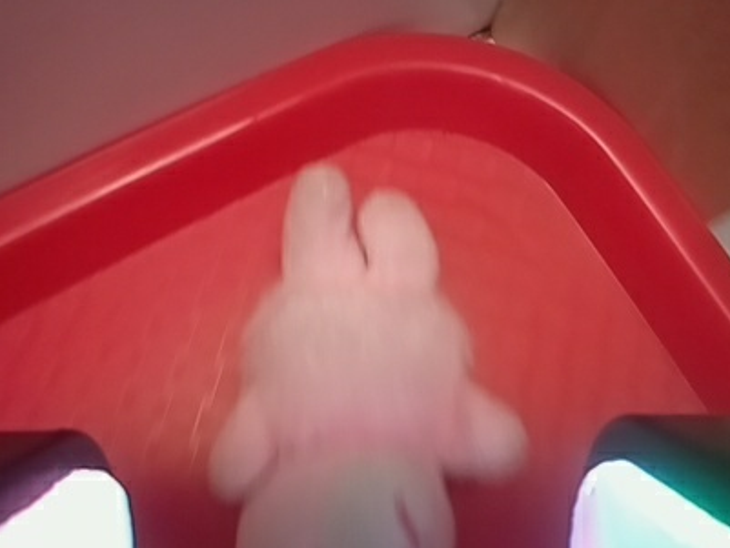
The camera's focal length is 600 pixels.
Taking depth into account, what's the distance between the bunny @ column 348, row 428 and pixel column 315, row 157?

7.4 cm

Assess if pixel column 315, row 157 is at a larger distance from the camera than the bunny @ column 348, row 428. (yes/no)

yes

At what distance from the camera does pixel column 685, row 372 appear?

14.4 cm or so.

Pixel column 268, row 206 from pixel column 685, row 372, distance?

~10.7 cm

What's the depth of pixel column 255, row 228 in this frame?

Its depth is about 14.4 cm.

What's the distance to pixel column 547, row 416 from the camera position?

It's roughly 13.7 cm from the lens.

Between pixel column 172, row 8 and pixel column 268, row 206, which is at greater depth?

Farther: pixel column 268, row 206

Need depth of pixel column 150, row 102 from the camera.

Maybe 13.0 cm.

